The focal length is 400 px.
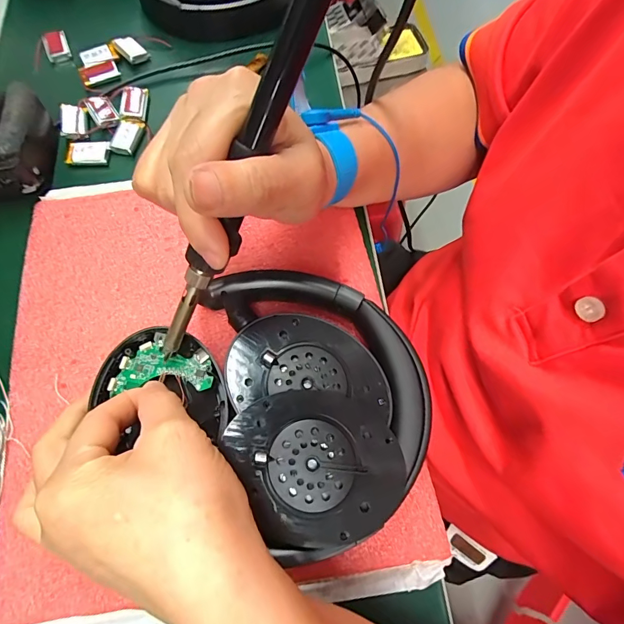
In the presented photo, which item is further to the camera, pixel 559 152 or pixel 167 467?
pixel 559 152

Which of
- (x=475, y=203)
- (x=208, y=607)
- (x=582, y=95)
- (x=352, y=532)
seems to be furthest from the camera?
(x=475, y=203)

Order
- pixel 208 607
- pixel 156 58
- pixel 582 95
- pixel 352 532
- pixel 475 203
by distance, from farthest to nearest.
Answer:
pixel 156 58
pixel 475 203
pixel 582 95
pixel 352 532
pixel 208 607

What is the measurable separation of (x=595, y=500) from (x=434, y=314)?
183mm

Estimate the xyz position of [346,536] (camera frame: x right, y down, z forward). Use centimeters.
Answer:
(1.5, 10.2, 17.9)

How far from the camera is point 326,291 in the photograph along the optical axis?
233 mm

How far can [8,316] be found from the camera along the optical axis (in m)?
0.256

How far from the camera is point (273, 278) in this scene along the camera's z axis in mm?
236

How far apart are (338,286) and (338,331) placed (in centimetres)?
2.8

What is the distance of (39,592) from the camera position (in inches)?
7.33

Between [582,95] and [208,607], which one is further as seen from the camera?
[582,95]

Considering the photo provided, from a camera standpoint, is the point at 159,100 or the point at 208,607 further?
the point at 159,100

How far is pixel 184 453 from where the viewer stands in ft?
0.486

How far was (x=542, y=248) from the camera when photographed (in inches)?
8.76

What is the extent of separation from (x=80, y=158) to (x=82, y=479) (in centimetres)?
25.4

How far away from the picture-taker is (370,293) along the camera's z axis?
261 millimetres

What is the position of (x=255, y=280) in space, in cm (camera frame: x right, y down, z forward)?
(-3.4, -1.9, 23.5)

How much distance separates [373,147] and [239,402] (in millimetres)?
171

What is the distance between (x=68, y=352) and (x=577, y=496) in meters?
0.283

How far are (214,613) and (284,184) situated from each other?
15.1cm

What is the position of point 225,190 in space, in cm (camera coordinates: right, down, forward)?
(-3.1, -4.3, 14.1)

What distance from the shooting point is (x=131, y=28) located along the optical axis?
16.66 inches

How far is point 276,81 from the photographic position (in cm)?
14.6
